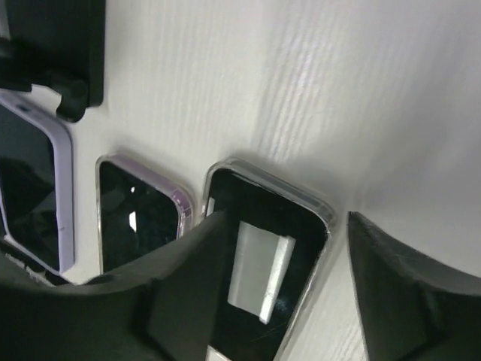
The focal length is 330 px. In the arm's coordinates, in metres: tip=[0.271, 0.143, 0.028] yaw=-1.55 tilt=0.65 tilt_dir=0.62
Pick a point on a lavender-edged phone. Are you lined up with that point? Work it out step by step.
Lavender-edged phone: pixel (146, 204)
Going straight down, the gripper lands at: (296, 207)
Error right in the image: about -0.102 m
Error up in the image: about -0.017 m
Image right, in the arm's axes = (cos(yaw), sin(yaw)) = (cos(-1.55), sin(-1.55)) = (0.021, -1.000)
Image up, in the arm's axes = (-sin(yaw), cos(yaw)) = (1.000, 0.021)
Move = error right * image right + error up * image up = -0.102 * (0.021, -1.000) + (-0.017) * (1.000, 0.021) = (-0.019, 0.102) m
New position = tip + move = (0.271, 0.143) + (-0.019, 0.102) = (0.252, 0.245) m
Length of the move = sqrt((-0.019)^2 + 0.102^2) = 0.104 m
Lined up (within 0.02 m)? 0.104 >= 0.02, so no
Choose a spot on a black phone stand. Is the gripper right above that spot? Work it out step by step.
Black phone stand: pixel (49, 56)
Going straight down, the gripper lands at: (296, 207)
Error right in the image: about -0.159 m
Error up in the image: about 0.070 m
Image right, in the arm's axes = (cos(yaw), sin(yaw)) = (cos(-1.55), sin(-1.55)) = (0.021, -1.000)
Image up, in the arm's axes = (-sin(yaw), cos(yaw)) = (1.000, 0.021)
Move = error right * image right + error up * image up = -0.159 * (0.021, -1.000) + 0.070 * (1.000, 0.021) = (0.067, 0.160) m
New position = tip + move = (0.271, 0.143) + (0.067, 0.160) = (0.338, 0.303) m
Length of the move = sqrt(0.067^2 + 0.160^2) = 0.173 m
Lined up (within 0.02 m)? 0.173 >= 0.02, so no
